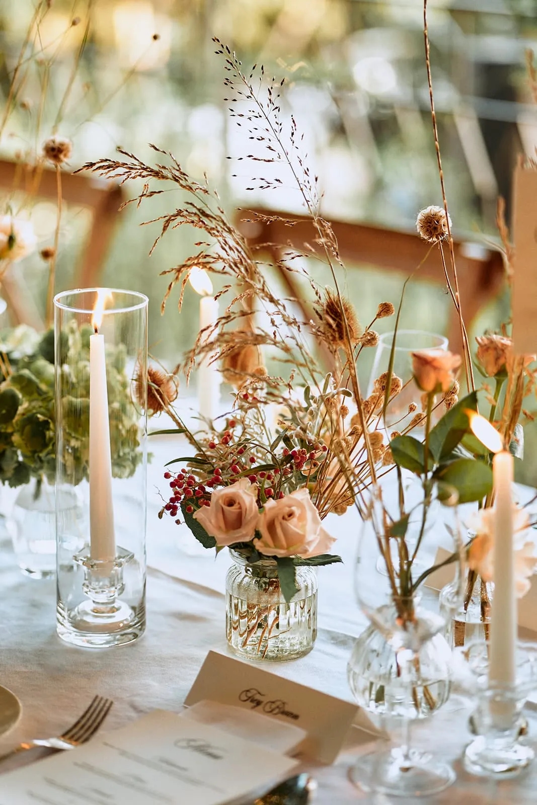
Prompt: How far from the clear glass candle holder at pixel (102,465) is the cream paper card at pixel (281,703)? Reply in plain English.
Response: The distance is about 9.5 inches.

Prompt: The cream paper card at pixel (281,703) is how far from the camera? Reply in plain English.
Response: 40.8 inches from the camera.

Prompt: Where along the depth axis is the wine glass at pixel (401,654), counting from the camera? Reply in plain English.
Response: The depth is 39.2 inches.

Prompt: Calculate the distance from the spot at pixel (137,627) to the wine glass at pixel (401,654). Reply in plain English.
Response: Looks like 10.4 inches.

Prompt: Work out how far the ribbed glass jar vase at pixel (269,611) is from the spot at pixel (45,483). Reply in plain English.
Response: It's about 11.8 inches.

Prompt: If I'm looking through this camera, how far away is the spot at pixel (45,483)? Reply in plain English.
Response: 52.4 inches from the camera.

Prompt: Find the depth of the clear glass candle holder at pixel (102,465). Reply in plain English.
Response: 45.2 inches, roughly.

